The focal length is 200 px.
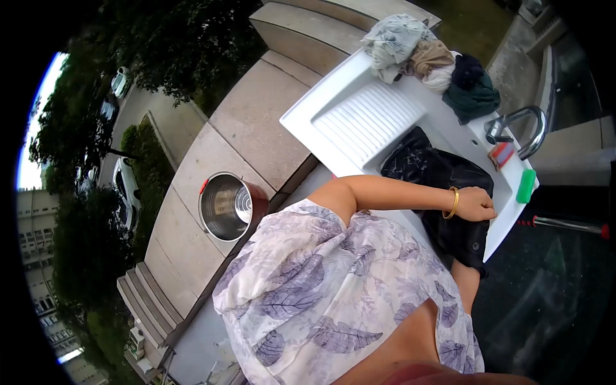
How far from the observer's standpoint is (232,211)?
3.825 ft

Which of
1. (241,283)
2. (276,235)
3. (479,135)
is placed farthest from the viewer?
(479,135)

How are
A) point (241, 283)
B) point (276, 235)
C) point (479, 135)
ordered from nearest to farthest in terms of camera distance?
point (241, 283) → point (276, 235) → point (479, 135)

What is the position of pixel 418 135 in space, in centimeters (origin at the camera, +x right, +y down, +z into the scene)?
(31.2, -22.7, 55.8)

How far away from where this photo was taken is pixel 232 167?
1.174 metres

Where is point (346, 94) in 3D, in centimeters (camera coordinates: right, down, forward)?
(7.2, -32.3, 50.5)

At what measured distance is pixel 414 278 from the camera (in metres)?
0.201

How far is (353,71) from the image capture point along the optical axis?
0.469m

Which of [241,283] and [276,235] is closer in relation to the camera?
[241,283]

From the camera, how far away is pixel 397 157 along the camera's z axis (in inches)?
22.50

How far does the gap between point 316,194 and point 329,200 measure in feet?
0.083

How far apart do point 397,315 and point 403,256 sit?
0.314ft

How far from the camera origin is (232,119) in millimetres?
1175

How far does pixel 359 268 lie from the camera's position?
0.591 feet

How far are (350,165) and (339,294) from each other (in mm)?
384

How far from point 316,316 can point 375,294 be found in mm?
61

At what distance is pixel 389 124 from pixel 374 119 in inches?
1.82

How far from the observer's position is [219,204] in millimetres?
1235

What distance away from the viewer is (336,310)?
147mm

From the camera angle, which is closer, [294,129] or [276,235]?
[276,235]

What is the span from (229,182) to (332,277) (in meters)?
1.261

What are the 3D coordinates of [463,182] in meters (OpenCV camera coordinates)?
(0.355, -0.060, 0.401)
